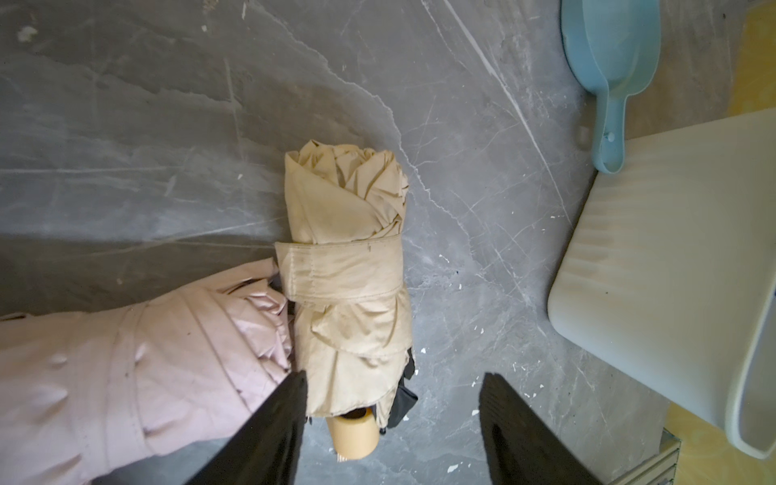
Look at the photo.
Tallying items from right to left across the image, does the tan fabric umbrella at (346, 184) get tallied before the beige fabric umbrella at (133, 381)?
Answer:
Yes
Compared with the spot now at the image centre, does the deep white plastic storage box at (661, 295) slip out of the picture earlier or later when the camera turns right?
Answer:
Later
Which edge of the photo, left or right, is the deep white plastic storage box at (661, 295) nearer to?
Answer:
Right
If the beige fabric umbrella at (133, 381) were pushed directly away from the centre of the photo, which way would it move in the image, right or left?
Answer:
Left
